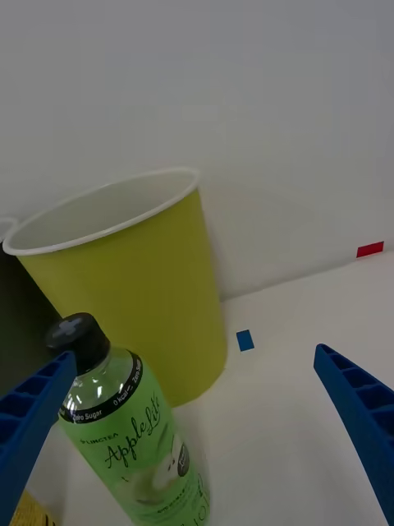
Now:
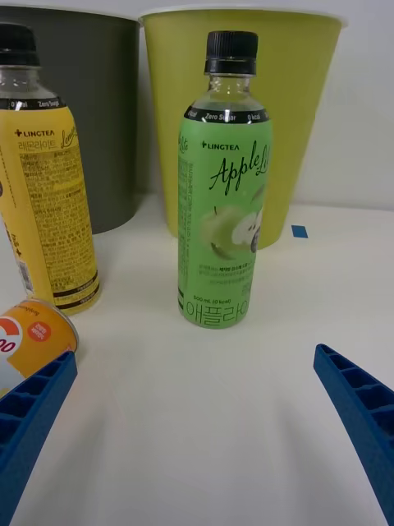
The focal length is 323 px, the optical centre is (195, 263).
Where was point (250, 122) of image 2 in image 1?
[118, 406]
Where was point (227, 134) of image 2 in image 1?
[101, 428]
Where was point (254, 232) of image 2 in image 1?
[176, 463]
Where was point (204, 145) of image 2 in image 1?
[83, 442]
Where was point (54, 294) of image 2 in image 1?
out of view
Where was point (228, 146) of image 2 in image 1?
[106, 437]
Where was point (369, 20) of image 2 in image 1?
[226, 139]
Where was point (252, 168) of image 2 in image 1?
[141, 435]
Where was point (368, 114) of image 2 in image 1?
[263, 205]
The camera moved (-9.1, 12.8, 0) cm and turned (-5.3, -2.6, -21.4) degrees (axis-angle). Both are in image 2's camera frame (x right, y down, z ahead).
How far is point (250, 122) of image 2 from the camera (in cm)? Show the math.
In image 1: (118, 406)
Lens distortion: small
Corrected for the turn = (118, 406) rotated by (5.3, 2.6, 21.4) degrees = (96, 338)
Shift in y = 338 − 122 = 216 px
Pixels from centre = 338 − 263 = 75 px
Depth = (focal length × move down − pixels from centre × move ahead) / shift = (323 × 12.8 − 75 × 0) / 216 = (4134.4 − 0) / 216 = 4134.4 / 216 = 19.1 cm
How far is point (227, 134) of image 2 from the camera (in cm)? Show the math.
In image 1: (101, 428)
Lens distortion: small
Corrected for the turn = (101, 428) rotated by (5.3, 2.6, 21.4) degrees = (74, 350)
Shift in y = 350 − 134 = 216 px
Pixels from centre = 350 − 263 = 87 px
Depth = (focal length × move down − pixels from centre × move ahead) / shift = (323 × 12.8 − 87 × 0) / 216 = (4134.4 − 0) / 216 = 4134.4 / 216 = 19.1 cm
